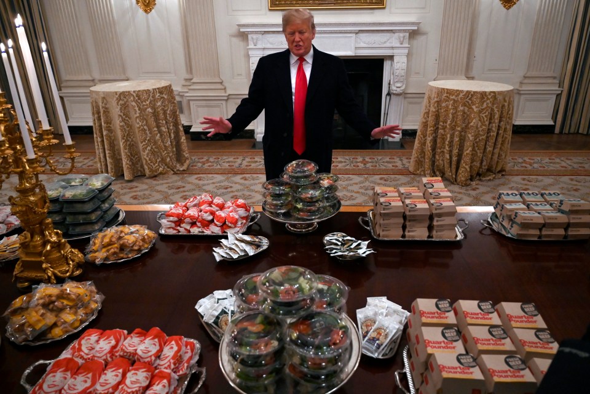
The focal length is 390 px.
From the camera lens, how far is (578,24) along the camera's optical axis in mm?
5090

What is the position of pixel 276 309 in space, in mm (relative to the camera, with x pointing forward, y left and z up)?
(847, 39, -243)

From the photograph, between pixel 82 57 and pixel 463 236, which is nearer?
pixel 463 236

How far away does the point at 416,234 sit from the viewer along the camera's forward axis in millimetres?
1465

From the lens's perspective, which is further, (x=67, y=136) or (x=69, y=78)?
(x=69, y=78)

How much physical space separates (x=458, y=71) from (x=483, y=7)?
845 mm

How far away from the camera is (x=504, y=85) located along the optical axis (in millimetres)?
3943

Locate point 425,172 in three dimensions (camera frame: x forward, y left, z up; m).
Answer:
(4.00, -1.33, 0.25)

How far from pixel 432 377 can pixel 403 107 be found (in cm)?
512

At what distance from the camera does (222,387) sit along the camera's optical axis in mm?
900

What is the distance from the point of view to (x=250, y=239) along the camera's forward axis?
144cm

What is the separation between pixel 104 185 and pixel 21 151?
1.48 ft

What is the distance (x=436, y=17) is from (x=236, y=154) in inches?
123

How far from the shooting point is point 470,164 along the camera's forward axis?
12.5ft

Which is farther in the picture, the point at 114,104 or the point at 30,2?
the point at 30,2

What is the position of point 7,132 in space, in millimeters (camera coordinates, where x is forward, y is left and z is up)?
(1120, 820, 185)

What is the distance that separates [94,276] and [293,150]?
1.26 meters

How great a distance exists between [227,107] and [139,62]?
4.68 ft

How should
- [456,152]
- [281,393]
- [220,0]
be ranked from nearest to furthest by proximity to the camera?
[281,393]
[456,152]
[220,0]

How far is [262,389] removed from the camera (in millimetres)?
809

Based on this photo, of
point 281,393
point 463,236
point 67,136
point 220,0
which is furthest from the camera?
point 220,0

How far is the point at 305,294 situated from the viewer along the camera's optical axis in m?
0.86

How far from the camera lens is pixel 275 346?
806mm
